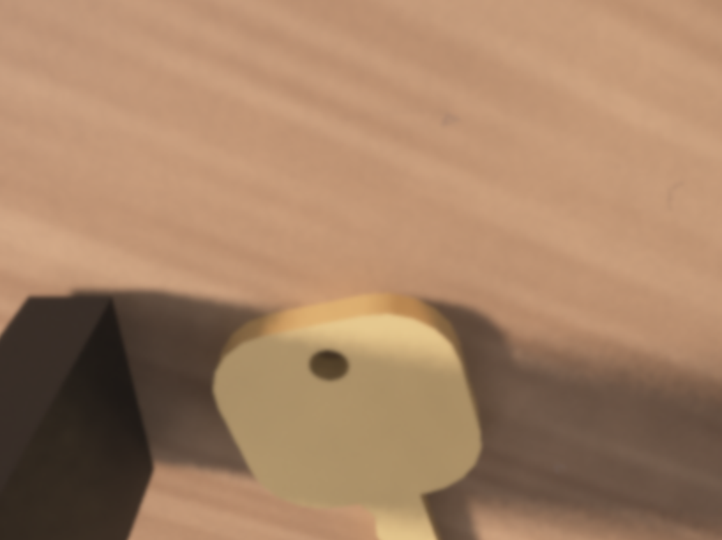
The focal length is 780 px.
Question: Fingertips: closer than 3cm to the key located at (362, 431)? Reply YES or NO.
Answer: YES

